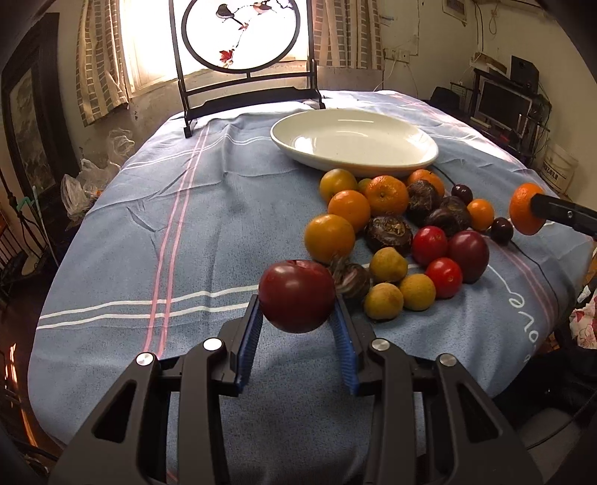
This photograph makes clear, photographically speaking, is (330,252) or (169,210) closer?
(330,252)

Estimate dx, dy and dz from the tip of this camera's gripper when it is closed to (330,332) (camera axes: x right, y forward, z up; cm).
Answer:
(2.2, 0.2, -1.9)

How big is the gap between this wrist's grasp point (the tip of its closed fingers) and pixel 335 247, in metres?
0.052

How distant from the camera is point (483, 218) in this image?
0.177 meters

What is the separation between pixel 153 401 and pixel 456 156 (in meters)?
0.467

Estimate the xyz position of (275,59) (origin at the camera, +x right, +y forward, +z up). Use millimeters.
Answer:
(-52, 452, 482)

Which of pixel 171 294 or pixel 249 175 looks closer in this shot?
pixel 171 294

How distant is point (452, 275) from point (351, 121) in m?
0.366

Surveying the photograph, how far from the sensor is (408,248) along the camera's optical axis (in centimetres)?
16.8

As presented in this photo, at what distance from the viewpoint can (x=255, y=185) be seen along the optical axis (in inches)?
10.15

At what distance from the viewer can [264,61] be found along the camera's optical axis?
44.8cm

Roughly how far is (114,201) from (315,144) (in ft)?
1.071

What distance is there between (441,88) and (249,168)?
1.482 meters

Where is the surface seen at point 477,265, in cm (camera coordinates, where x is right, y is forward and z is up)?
(13.9, 13.4, -1.6)

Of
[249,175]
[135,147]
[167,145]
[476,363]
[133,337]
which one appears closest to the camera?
[476,363]

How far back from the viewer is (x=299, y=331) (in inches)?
4.10

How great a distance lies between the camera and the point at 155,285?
169 mm

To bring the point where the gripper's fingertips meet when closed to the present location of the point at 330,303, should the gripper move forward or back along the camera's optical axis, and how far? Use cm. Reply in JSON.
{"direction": "back", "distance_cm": 2.6}

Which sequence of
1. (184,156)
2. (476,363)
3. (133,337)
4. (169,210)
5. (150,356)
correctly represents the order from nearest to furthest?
(150,356), (476,363), (133,337), (169,210), (184,156)

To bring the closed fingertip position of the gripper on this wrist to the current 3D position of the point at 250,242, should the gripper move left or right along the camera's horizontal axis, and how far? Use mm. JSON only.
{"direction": "left", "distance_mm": 39}

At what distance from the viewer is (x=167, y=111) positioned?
986 millimetres

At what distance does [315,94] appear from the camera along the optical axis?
0.522m

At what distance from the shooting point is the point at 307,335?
5.27 inches

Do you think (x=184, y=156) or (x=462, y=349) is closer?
(x=462, y=349)

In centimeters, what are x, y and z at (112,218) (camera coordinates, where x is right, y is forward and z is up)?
(-24.8, 23.6, 3.6)

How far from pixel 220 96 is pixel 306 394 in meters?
1.365

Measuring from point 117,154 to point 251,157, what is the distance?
1.049 m
